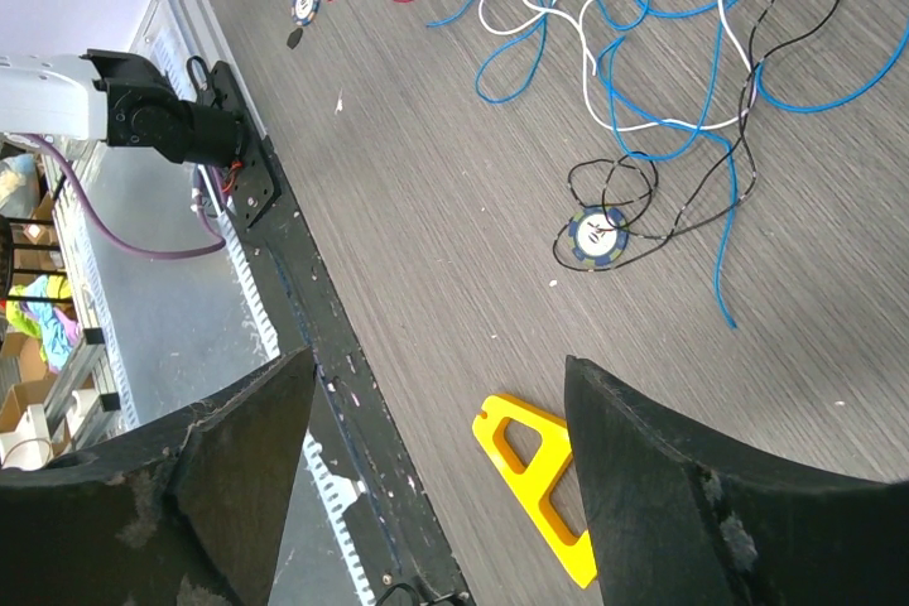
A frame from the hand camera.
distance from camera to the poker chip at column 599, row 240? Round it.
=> About 14 in from the camera.
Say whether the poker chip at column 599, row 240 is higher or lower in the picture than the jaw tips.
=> The poker chip at column 599, row 240 is higher in the picture.
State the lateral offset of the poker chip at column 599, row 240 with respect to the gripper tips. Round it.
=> 4 in right, roughly.
